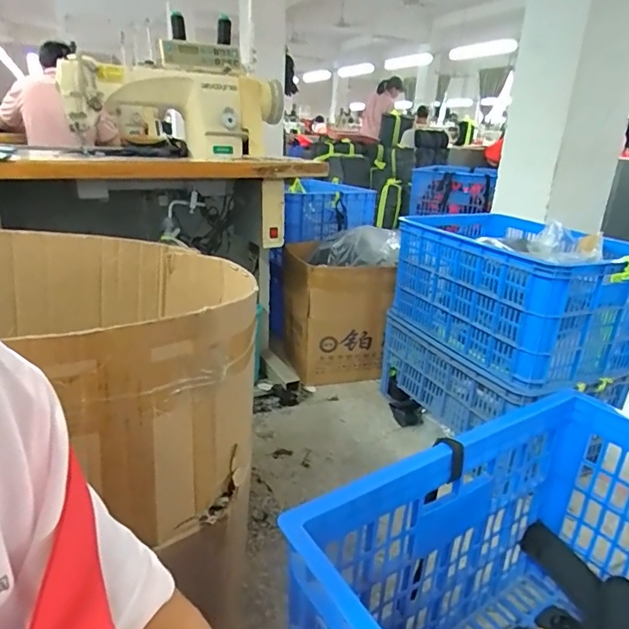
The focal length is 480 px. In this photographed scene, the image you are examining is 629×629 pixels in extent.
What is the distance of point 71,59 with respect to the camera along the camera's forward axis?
1151 mm

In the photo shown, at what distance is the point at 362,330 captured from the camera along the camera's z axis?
1.59m

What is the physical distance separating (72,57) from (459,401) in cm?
129.2

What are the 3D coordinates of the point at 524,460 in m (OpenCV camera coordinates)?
(0.358, 0.249, 0.812)

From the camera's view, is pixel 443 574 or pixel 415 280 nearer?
pixel 443 574

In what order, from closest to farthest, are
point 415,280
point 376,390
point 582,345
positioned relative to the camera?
point 582,345 < point 415,280 < point 376,390

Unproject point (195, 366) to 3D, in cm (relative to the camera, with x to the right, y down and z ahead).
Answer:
(-13.4, 5.8, 54.1)

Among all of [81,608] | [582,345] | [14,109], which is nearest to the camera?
[81,608]

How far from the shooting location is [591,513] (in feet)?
2.78

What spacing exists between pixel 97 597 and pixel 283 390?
1.33 meters

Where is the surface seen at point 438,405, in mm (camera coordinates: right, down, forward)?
(347, 254, 1339)

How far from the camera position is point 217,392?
589 millimetres

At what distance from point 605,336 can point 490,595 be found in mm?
623

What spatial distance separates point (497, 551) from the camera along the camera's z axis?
856mm

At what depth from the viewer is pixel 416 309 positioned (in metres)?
1.41

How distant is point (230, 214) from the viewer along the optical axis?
1549 mm

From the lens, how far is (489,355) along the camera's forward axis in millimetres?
1164

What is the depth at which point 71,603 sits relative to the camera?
20.5 centimetres

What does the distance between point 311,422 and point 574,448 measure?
30.24 inches

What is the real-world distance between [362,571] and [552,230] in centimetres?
100.9

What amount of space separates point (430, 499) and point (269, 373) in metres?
0.94

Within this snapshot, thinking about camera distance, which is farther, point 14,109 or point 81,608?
point 14,109
